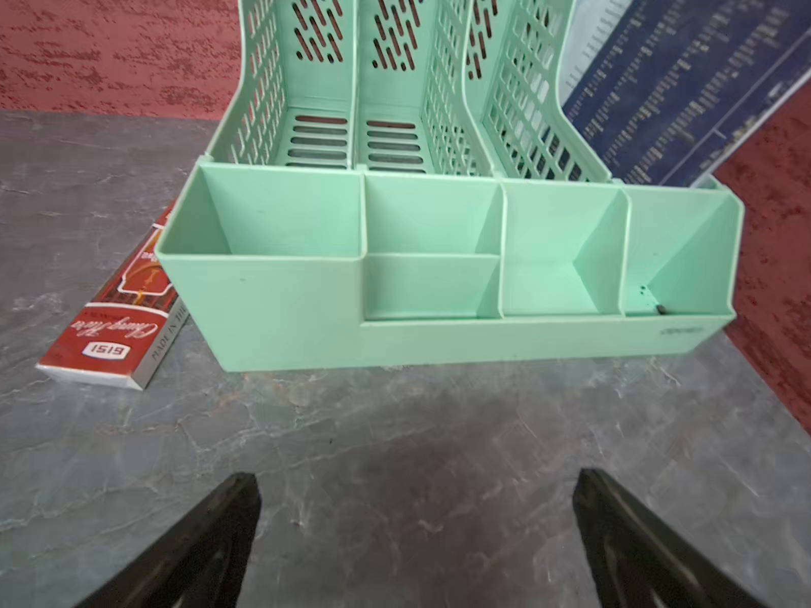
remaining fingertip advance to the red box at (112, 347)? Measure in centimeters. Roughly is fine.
9 centimeters ahead.
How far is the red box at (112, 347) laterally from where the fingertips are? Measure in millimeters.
About 164 millimeters left, I think.
